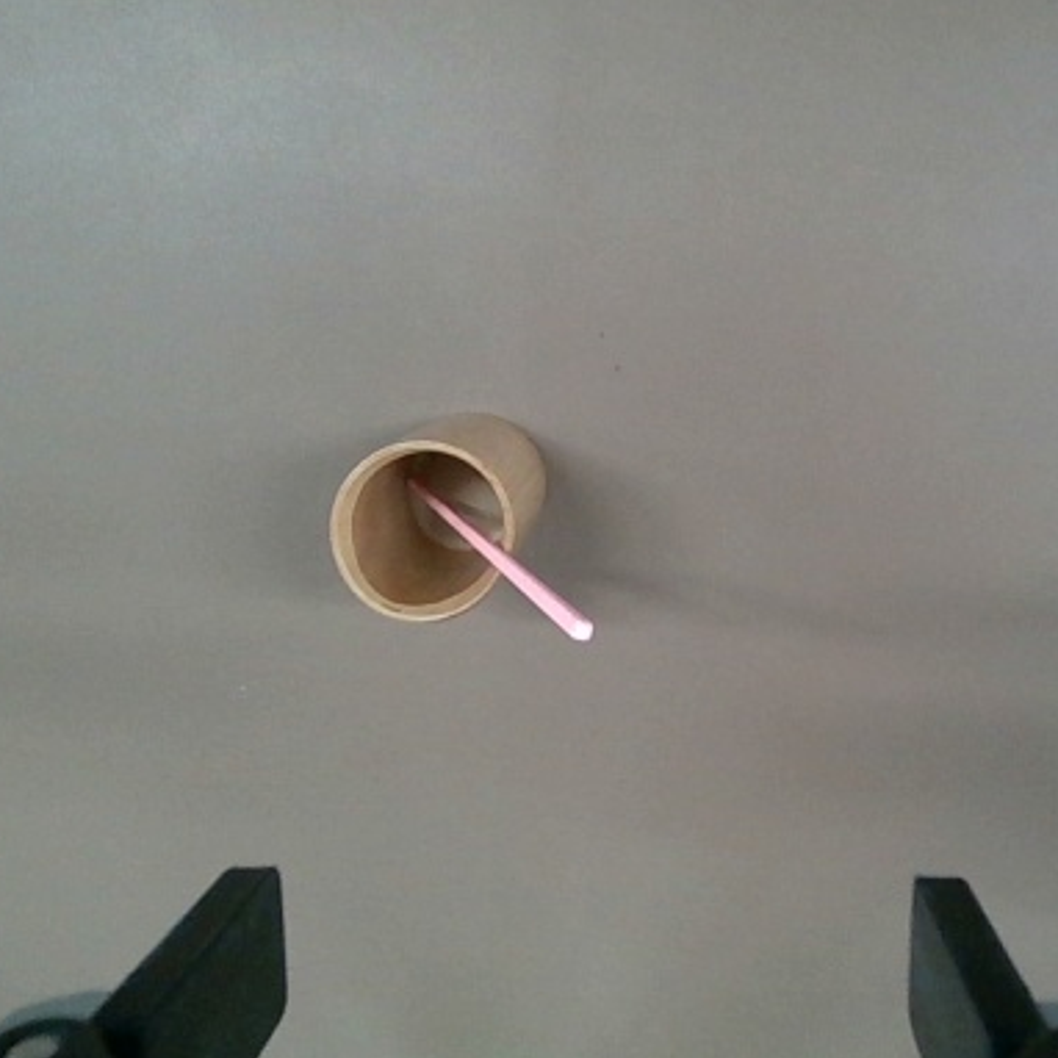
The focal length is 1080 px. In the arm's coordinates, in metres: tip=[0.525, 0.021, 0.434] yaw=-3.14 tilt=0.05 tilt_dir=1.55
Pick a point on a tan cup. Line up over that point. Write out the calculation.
Tan cup: pixel (408, 566)
Spot straight below the gripper: (650, 485)
Error right in the picture ≈ -0.119 m
Error up in the picture ≈ -0.029 m
Picture right, in the arm's axes = (cos(yaw), sin(yaw)) = (cos(-3.14), sin(-3.14)) = (-1.000, -0.002)
Picture up, in the arm's axes = (-sin(yaw), cos(yaw)) = (0.002, -1.000)
Move = error right · picture right + error up · picture up = -0.119 · (-1.000, -0.002) + (-0.029) · (0.002, -1.000) = (0.119, 0.029) m
Target = tip + move = (0.525, 0.021) + (0.119, 0.029) = (0.644, 0.050) m
Distance to move = √(0.119² + 0.029²) = 0.122 m
Lined up before moving (within 0.02 m)? 0.122 ≥ 0.02, so no
